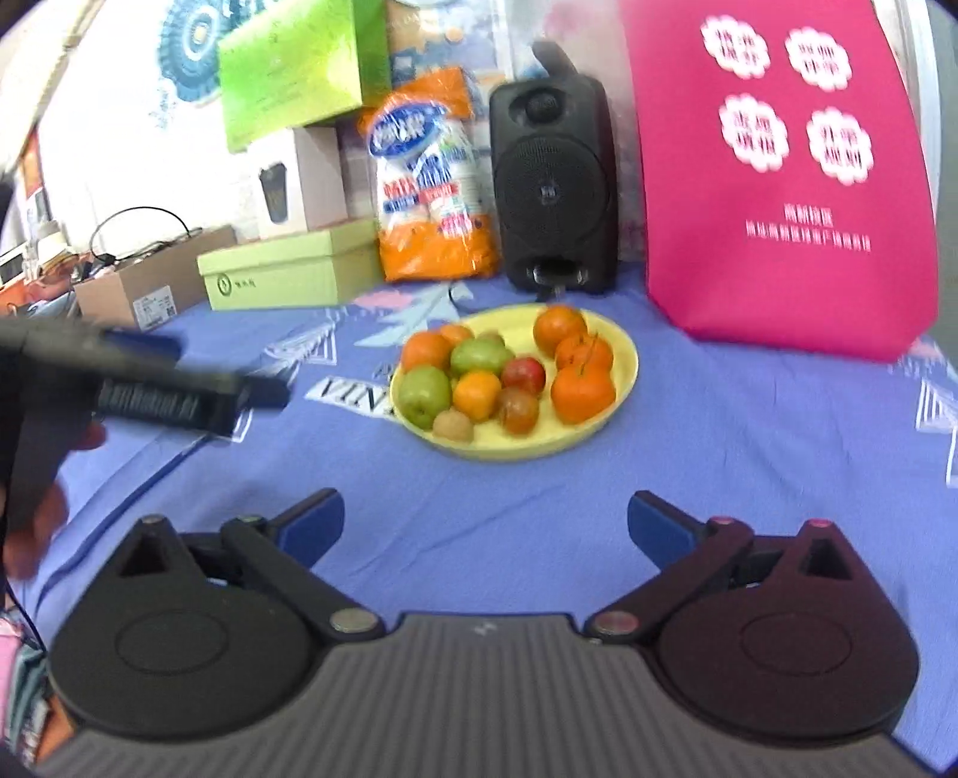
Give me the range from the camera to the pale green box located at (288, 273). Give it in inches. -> 21.7 inches.
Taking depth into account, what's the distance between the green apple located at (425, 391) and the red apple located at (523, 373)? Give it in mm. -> 71 millimeters.
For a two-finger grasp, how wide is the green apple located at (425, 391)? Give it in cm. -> 4.3 centimeters.
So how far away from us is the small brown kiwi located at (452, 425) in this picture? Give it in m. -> 0.290 meters.
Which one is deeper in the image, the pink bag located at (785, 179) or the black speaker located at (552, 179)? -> The black speaker.
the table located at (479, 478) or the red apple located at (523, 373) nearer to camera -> The table.
